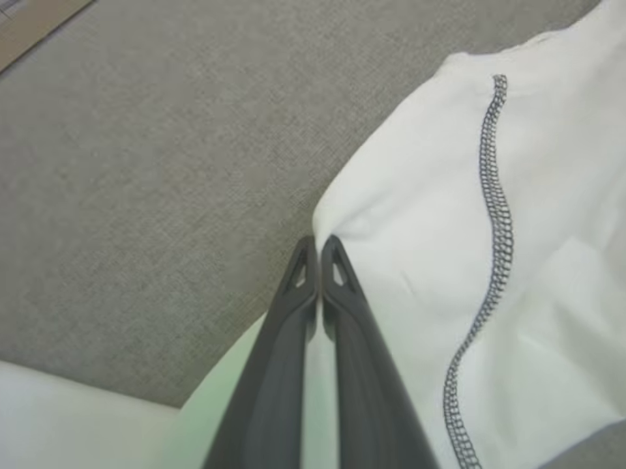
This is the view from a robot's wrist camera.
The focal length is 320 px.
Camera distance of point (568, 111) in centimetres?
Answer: Looks like 16.4 cm.
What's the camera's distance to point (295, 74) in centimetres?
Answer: Maybe 15.3 cm.
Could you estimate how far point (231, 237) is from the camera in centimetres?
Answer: 14.3 cm.
